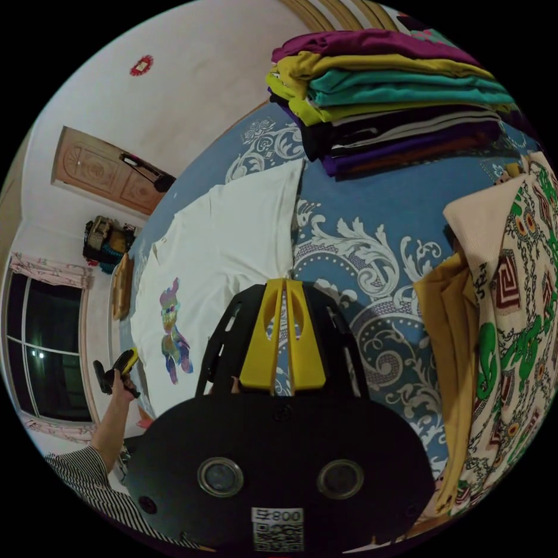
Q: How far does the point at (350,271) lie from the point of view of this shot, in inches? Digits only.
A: 8.1
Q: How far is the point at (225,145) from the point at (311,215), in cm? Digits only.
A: 54.9
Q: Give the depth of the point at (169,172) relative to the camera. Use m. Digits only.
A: 2.026
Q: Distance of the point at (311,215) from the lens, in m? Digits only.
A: 0.254
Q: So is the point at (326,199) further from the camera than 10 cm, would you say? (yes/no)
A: yes
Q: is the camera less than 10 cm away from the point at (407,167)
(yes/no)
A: no
